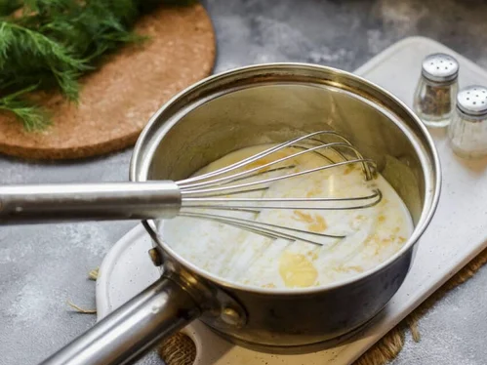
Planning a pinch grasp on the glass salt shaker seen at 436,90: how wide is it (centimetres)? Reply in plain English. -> 2.5 cm wide.
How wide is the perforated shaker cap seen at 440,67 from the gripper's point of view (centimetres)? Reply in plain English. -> Best guess: 2.3 cm.
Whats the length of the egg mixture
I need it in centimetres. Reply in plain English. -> I'd put the egg mixture at 13.2 cm.
